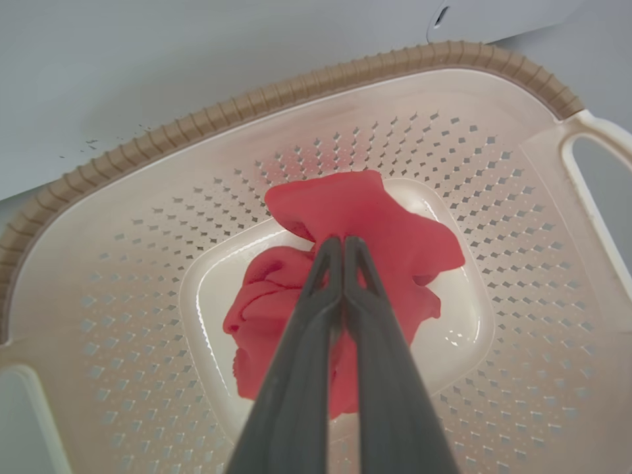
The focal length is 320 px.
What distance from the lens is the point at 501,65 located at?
0.513 feet

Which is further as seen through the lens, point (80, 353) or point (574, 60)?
point (574, 60)

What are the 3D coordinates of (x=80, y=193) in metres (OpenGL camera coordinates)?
(-0.103, 0.019, -0.151)

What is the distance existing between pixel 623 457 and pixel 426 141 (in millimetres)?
208

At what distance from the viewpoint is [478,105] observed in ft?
0.592

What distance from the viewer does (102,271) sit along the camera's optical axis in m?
0.188

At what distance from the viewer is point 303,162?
0.680ft

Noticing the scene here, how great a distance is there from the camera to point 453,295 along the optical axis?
28.0 cm

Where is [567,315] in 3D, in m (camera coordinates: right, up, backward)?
(0.169, -0.053, -0.202)

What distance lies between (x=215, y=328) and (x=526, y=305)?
24.7 centimetres

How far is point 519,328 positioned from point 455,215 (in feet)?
0.347

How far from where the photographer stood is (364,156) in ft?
0.739

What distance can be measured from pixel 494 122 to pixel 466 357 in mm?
197

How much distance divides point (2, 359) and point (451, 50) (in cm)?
23.6

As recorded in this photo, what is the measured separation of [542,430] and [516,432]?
0.052 ft

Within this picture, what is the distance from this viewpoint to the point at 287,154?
0.636 ft

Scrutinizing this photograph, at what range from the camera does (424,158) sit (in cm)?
24.4

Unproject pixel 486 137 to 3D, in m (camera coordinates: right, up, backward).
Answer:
(0.112, 0.065, -0.201)

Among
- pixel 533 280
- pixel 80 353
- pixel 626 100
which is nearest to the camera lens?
pixel 80 353

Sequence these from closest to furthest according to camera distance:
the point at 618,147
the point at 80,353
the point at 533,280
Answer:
the point at 618,147 < the point at 80,353 < the point at 533,280

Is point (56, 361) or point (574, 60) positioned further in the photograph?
point (574, 60)

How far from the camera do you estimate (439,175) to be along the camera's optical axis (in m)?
0.261

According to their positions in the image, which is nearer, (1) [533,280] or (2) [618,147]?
(2) [618,147]
